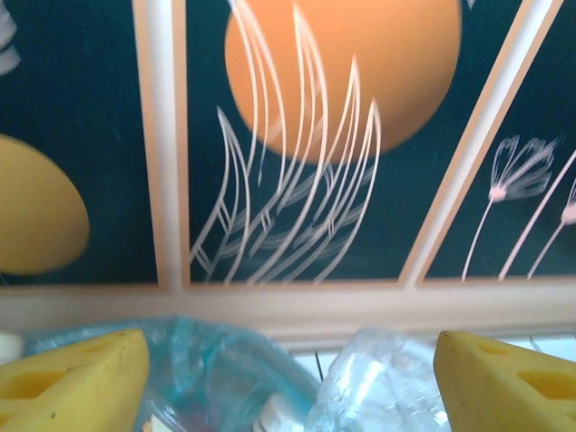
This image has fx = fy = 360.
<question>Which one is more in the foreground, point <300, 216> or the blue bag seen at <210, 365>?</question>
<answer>the blue bag seen at <210, 365></answer>
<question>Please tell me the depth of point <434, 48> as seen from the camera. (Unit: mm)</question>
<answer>349 mm</answer>
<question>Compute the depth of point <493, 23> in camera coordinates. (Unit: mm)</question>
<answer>344 mm</answer>
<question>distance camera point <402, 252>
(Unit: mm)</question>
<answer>514 mm</answer>
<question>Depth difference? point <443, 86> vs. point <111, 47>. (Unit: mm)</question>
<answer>71 mm</answer>
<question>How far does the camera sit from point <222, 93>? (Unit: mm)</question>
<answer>342 mm</answer>
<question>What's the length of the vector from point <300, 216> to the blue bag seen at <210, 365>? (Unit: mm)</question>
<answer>248 mm</answer>
